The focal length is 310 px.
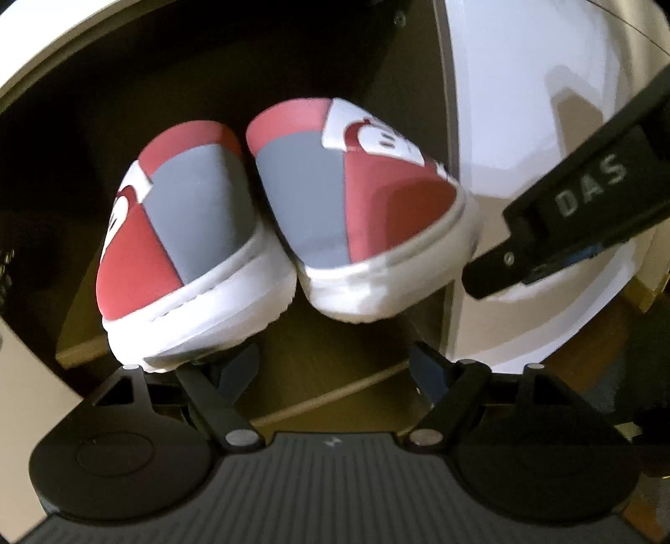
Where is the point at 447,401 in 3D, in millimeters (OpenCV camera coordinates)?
(29, 34, 76)

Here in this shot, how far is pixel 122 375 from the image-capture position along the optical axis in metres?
0.079

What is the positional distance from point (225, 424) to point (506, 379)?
0.276 feet

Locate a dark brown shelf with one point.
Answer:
[335, 373]

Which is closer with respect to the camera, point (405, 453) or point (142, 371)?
point (405, 453)

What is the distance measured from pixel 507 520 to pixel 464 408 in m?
0.039

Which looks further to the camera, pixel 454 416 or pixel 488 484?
pixel 454 416

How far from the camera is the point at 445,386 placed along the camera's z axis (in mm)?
104

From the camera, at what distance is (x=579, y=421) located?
2.14 inches

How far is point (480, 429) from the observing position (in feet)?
0.198

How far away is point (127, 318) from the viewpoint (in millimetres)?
93

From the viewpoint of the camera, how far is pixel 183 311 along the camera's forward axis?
93mm

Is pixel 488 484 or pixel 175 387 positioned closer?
pixel 488 484

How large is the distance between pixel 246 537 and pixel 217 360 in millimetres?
81

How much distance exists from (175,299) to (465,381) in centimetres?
9.6

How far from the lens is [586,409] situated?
0.058 metres

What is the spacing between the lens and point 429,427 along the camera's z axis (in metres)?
0.065

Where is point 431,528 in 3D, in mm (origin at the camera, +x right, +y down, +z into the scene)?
(15, 40, 36)
